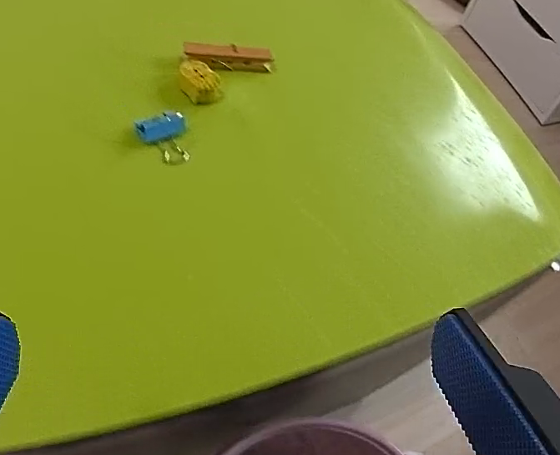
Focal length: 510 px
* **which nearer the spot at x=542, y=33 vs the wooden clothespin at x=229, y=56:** wooden clothespin at x=229, y=56
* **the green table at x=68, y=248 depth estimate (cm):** 23.4
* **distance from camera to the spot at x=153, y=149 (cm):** 27.8
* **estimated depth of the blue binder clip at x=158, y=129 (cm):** 27.7
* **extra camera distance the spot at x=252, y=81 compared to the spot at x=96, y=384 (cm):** 12.1
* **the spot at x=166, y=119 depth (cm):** 27.8
